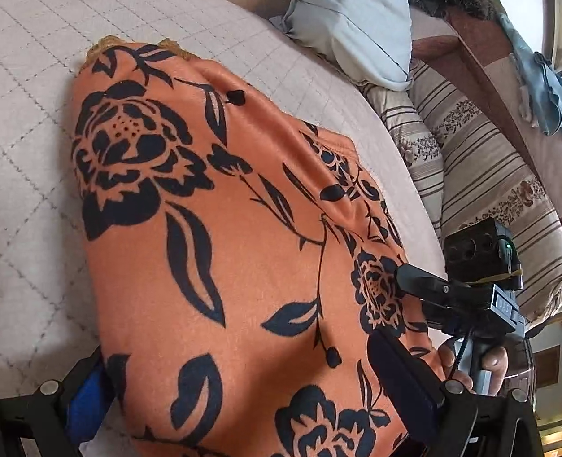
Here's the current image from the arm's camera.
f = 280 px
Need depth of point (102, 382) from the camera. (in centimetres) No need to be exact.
7 centimetres
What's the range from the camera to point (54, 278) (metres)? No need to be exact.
0.09 metres
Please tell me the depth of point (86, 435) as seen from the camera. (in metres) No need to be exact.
0.05 metres
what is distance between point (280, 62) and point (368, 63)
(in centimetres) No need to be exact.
20 centimetres
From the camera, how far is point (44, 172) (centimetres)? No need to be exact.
10 centimetres
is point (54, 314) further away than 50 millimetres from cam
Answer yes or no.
yes
